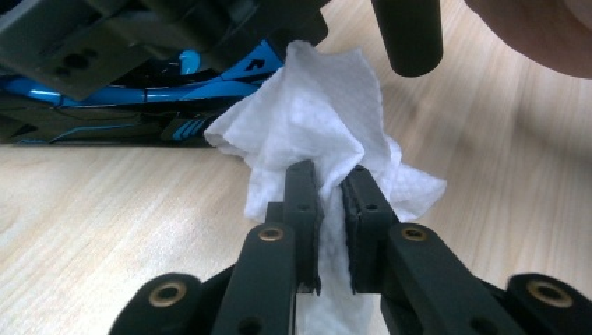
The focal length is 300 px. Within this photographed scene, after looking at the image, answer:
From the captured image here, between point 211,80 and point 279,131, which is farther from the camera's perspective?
point 211,80

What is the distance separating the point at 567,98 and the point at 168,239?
0.247 meters

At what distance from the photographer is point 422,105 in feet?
0.530

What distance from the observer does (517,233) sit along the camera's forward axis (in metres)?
0.137

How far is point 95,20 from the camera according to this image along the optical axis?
0.226 ft

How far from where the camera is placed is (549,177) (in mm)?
158

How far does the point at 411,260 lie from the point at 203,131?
3.44 inches

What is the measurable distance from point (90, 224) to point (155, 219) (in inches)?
0.80

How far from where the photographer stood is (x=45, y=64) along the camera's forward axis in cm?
7.2

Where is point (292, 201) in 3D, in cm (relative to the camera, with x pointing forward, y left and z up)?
(6.9, 0.1, -0.8)

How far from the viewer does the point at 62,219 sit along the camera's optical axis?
0.325 feet

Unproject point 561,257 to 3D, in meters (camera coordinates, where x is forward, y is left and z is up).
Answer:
(0.136, -0.120, -0.041)

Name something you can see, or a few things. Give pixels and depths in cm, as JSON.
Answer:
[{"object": "car", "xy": [140, 105], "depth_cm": 10.0}, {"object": "crumpled white wipe", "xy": [314, 119], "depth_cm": 8.0}]

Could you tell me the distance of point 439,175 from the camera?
0.467 ft

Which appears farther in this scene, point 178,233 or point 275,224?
point 178,233

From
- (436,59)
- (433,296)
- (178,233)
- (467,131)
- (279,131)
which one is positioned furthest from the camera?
(467,131)

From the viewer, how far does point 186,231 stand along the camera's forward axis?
4.18 inches
